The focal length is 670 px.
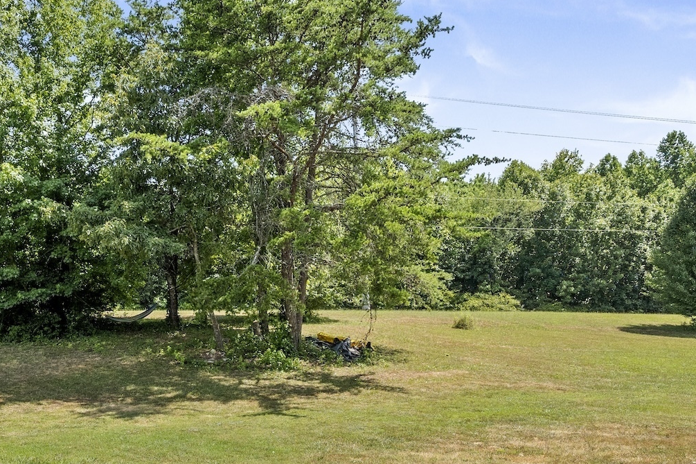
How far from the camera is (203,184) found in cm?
1860

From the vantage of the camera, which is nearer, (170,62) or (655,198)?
(170,62)

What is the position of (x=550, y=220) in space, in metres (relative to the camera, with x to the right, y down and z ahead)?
(14.63, -0.62, 53.13)

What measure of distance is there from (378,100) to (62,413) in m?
11.4

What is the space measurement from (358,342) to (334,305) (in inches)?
396

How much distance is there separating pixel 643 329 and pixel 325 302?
18054mm

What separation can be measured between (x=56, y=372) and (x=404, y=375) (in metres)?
9.27

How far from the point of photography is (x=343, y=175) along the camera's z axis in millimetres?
19768

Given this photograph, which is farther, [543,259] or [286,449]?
[543,259]

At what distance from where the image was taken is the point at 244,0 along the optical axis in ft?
60.3

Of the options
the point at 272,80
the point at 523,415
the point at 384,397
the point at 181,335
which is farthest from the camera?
the point at 181,335

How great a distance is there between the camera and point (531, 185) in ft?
206

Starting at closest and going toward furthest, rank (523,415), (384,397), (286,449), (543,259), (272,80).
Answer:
(286,449) < (523,415) < (384,397) < (272,80) < (543,259)

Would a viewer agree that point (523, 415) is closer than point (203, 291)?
Yes

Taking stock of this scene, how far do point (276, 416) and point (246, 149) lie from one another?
8.11 meters

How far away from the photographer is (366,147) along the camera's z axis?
770 inches

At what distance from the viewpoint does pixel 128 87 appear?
20.1m

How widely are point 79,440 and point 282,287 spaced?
821 centimetres

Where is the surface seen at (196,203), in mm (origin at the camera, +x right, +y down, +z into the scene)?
(-4376, -799, 18814)

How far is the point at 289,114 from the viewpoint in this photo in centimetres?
1779

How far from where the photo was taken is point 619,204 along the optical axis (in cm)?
5163

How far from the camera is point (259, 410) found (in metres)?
13.5

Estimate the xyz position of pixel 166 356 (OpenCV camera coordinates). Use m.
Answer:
(-5.41, 3.67, 19.09)
